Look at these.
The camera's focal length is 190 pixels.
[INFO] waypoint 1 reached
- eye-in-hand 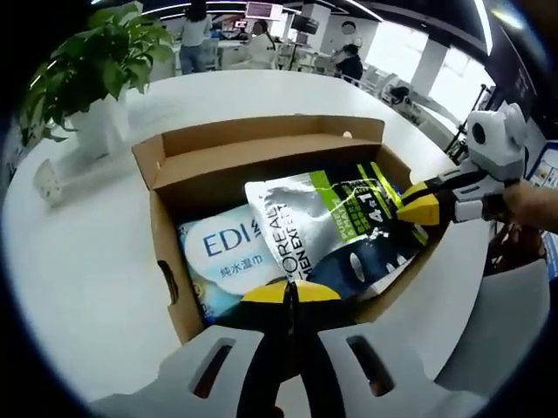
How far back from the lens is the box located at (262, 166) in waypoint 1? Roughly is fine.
165 mm.
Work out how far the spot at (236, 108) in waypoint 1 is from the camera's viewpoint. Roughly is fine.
410 mm.
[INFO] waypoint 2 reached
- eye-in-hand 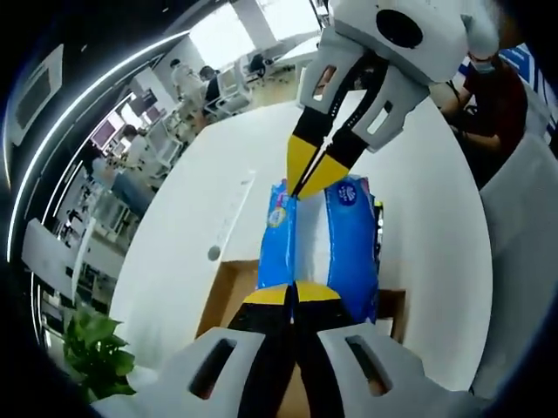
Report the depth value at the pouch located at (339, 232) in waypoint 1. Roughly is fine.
151 mm.
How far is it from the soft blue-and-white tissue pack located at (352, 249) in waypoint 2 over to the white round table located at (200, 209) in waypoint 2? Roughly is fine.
505 mm.
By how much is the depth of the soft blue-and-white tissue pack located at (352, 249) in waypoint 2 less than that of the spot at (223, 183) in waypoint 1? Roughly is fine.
33 mm.
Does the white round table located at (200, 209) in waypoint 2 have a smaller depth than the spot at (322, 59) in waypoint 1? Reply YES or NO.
YES.
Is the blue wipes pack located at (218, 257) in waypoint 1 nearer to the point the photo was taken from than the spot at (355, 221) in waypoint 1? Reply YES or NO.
YES.
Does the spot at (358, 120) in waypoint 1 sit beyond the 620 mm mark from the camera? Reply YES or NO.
NO.
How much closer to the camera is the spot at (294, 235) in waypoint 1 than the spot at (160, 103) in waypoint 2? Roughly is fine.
4019 mm.
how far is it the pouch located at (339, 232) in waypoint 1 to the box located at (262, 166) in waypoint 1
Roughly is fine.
90 mm.
